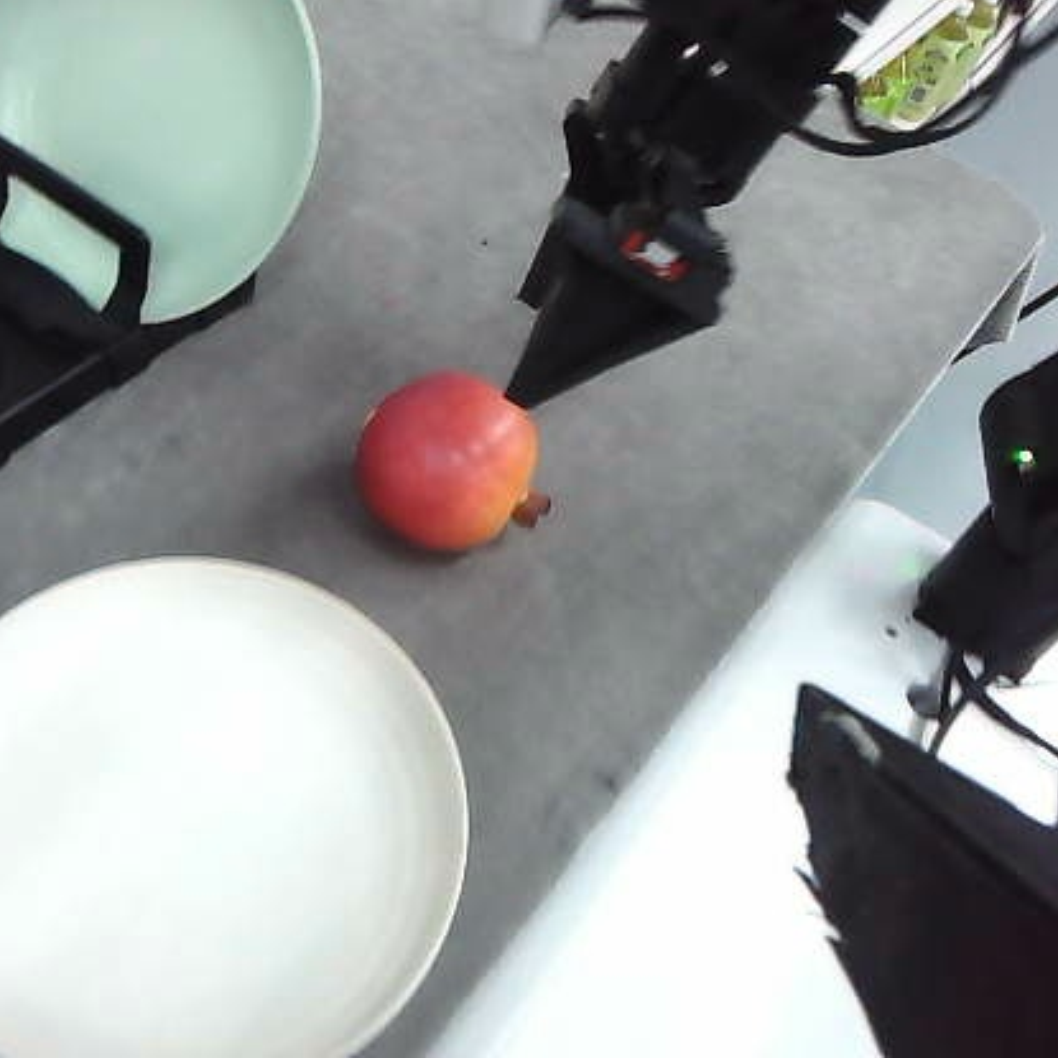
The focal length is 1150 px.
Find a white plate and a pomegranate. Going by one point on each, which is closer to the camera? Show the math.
White plate: pixel (205, 865), depth ~ 42.0 cm
Pomegranate: pixel (442, 452), depth ~ 49.5 cm
Comparison: 42.0 < 49.5
Answer: white plate
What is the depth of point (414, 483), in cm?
49.8
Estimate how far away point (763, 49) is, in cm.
38.6
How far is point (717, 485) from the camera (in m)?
0.60
